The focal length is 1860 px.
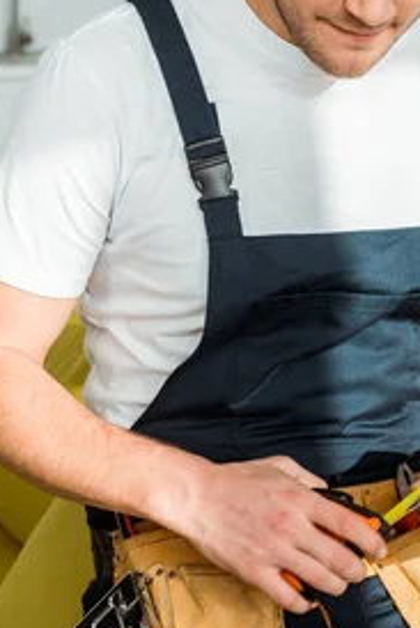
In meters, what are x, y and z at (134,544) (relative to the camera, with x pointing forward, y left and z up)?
(1.64, 0.07, -0.20)

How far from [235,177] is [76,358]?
37.3 inches

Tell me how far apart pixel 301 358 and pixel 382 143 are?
22cm

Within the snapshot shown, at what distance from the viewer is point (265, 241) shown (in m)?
1.66

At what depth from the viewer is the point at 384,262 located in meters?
1.70

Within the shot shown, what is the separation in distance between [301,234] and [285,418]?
0.55 feet

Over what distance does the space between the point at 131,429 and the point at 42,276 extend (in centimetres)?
19

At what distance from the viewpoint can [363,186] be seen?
1717 mm

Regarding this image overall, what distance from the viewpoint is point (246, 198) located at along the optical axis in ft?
5.53

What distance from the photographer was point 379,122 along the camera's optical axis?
1.73 meters

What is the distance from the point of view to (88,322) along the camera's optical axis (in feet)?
5.69

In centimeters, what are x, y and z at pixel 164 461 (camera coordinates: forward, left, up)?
(157, 4, -12)

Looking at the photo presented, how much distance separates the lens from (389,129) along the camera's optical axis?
5.68ft

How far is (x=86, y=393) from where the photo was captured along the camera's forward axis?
1.80 m

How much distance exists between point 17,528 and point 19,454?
1.09 meters

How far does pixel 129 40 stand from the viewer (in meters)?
1.66

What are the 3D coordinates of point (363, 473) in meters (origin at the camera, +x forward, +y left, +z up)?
(1.71, -0.14, -0.15)

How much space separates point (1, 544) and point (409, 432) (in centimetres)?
110
